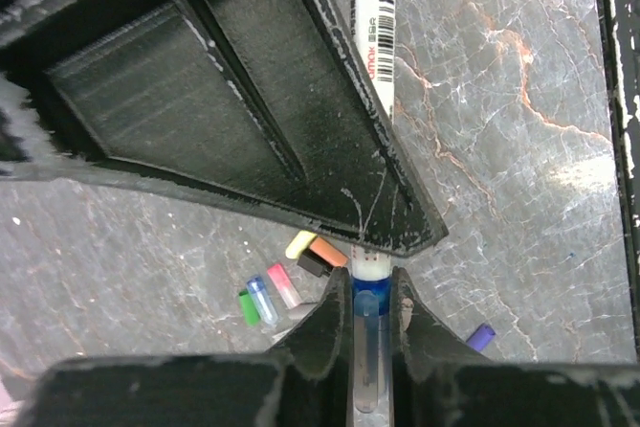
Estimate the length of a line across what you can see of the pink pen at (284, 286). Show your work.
Real span ~ 4.0 cm
Edge pixels: (272, 265), (296, 306)
Span in pixels = sqrt((296 - 272)**2 + (306 - 265)**2) = 48 px
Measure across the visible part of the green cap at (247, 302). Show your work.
Real span ~ 3.3 cm
Edge pixels: (243, 290), (254, 324)
Span in pixels = sqrt((254 - 243)**2 + (324 - 290)**2) = 36 px
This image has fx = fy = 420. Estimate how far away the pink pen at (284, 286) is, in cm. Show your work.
Depth = focal length * real span / span in pixels = 420 * 4.0 / 48 = 35.0 cm
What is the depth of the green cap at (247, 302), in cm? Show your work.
Depth = focal length * real span / span in pixels = 420 * 3.3 / 36 = 38.5 cm
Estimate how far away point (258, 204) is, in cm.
8.8
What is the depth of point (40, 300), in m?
0.449
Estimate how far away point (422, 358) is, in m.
0.072
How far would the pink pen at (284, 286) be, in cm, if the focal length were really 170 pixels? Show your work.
Depth = focal length * real span / span in pixels = 170 * 4.0 / 48 = 14.2 cm
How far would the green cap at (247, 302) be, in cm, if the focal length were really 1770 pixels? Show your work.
Depth = focal length * real span / span in pixels = 1770 * 3.3 / 36 = 162.2 cm
